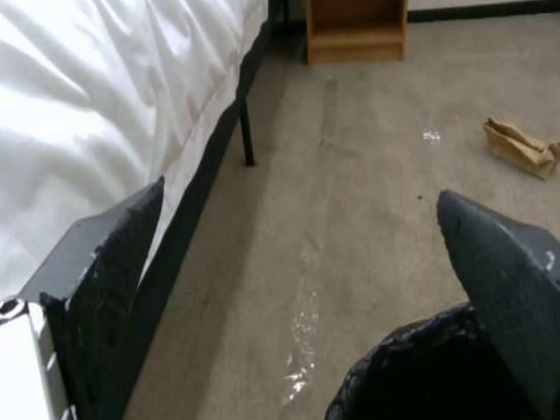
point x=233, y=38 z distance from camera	21.8 inches
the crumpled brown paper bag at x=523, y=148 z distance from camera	35.5 inches
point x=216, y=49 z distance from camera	19.7 inches
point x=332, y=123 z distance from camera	46.9 inches
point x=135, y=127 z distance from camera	12.8 inches
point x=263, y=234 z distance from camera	34.1 inches
